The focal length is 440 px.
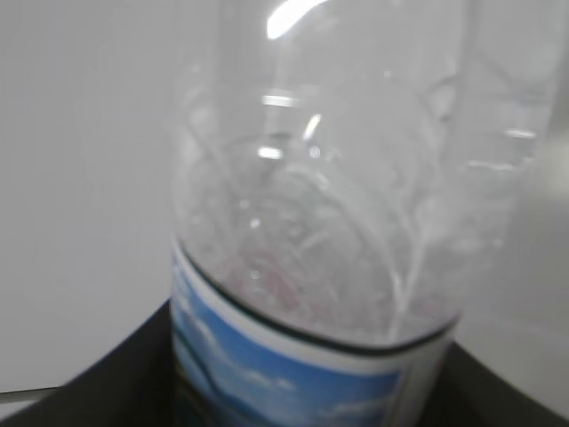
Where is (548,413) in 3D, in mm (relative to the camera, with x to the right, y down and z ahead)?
(43, 34, 71)

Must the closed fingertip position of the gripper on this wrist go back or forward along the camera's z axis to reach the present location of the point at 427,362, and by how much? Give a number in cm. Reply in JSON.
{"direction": "back", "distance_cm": 3.2}

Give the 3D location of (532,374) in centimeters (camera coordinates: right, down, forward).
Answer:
(11.6, 8.2, 20.6)

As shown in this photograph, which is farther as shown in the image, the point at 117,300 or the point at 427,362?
the point at 117,300

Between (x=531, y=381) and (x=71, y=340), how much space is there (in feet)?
0.973

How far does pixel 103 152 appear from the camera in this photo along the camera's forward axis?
338mm

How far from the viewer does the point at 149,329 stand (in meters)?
0.095

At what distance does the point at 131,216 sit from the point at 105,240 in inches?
1.01

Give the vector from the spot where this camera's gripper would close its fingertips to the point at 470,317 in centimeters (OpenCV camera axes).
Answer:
(10.3, 3.5, 12.8)

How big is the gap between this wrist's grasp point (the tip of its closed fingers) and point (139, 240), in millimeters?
249

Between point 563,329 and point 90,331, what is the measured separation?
0.301m

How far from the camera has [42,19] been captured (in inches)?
13.14

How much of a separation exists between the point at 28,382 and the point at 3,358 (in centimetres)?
2.5

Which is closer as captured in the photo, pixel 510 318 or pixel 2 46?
pixel 510 318

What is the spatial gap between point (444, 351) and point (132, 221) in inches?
11.58

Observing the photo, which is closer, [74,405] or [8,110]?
[74,405]

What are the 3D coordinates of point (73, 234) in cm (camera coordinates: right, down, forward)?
(-15.8, 2.7, 33.0)

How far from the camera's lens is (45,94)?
33.1cm

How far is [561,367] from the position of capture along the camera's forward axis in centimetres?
19.1

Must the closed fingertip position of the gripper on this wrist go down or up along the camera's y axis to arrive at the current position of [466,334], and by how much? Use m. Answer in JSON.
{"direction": "down", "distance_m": 0.046}

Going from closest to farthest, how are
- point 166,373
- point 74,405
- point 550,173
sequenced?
point 74,405
point 166,373
point 550,173

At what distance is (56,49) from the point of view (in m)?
0.333

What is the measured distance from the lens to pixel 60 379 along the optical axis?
321 millimetres

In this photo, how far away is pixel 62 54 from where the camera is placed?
0.333 m

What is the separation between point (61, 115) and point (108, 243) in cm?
10.3

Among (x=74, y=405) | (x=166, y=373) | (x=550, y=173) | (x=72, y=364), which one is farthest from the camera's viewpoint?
(x=72, y=364)

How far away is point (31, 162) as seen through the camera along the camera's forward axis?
12.81 inches
